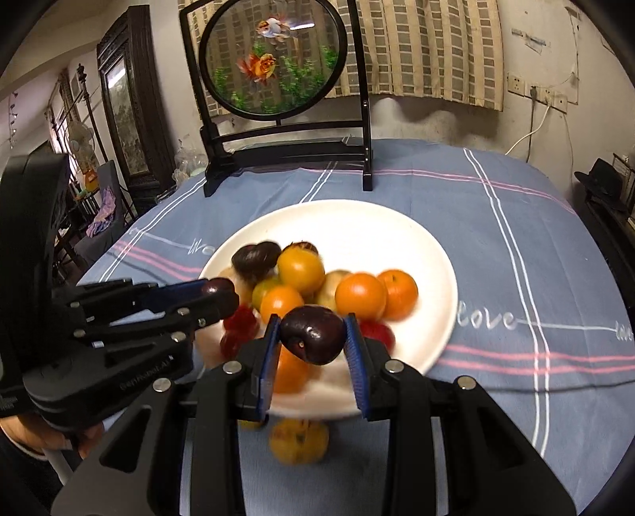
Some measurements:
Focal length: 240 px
Seen from the camera, which is farther off, the dark plum at column 312, row 332 or the white plate at column 356, row 235?
A: the dark plum
B: the white plate
Answer:
B
How far should the jaws open to grab the dark plum at column 312, row 332?
A: 4.7cm
B: 3.0cm
Answer:
B
How far apart, point to point, are the dark plum at column 312, row 332 and the white plate at column 356, row 235?
A: 20.3cm
B: 14.1cm
Answer:
A
